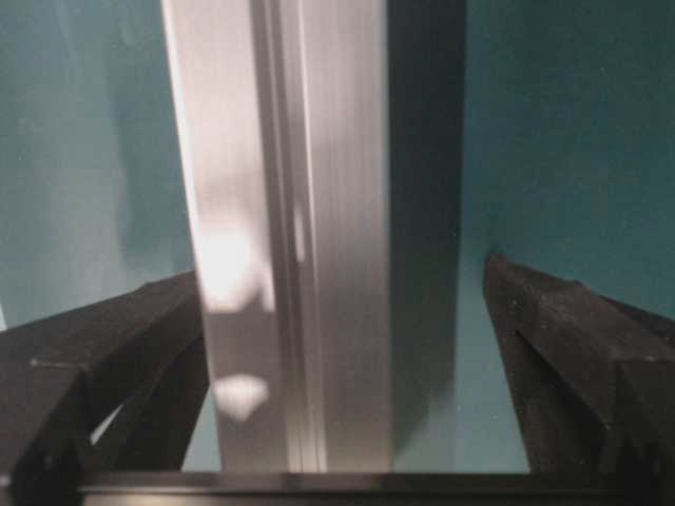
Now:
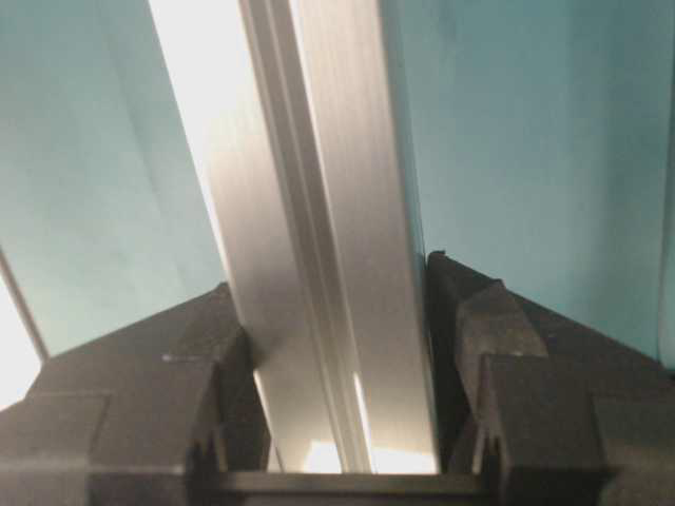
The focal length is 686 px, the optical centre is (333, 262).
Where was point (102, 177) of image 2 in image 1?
out of view
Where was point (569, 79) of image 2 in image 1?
[487, 358]
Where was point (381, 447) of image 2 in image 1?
out of view
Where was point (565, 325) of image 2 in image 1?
on the gripper
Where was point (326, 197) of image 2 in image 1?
moved
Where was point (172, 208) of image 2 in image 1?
out of view
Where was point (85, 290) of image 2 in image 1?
out of view
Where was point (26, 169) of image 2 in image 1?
out of view
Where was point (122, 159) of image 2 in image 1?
out of view
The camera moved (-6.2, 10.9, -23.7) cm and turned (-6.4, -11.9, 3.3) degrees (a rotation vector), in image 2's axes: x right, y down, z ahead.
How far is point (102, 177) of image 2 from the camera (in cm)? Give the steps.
In image 1: out of view, so can't triangulate
Estimated depth ≈ 46.6 cm
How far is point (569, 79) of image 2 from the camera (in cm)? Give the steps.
In image 1: (487, 358)
Lens distortion: small
With the camera's turn undone = (487, 358) rotated by (6.4, 11.9, -3.3) degrees = (648, 271)
Disparity in y = 271 - 79 = 192 px
Pixels from centre = 271 - 262 = 9 px
Depth = (focal length * move down - pixels from centre * move ahead) / disparity = (686 * 10.9 - 9 * (-23.7)) / 192 = (7477.4 - (-213.3)) / 192 = 7690.7 / 192 = 40.1 cm
